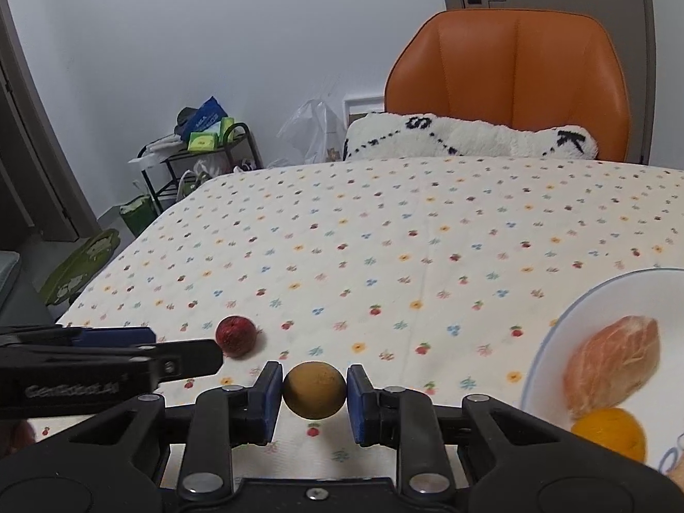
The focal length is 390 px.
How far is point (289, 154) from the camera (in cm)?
174.0
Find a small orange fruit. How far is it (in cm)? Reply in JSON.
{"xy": [611, 431], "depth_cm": 10.2}
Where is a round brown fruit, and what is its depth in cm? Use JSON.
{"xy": [314, 389], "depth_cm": 12.9}
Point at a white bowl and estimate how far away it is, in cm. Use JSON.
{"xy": [559, 330], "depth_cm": 14.5}
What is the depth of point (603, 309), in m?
0.15
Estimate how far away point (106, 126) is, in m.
2.07
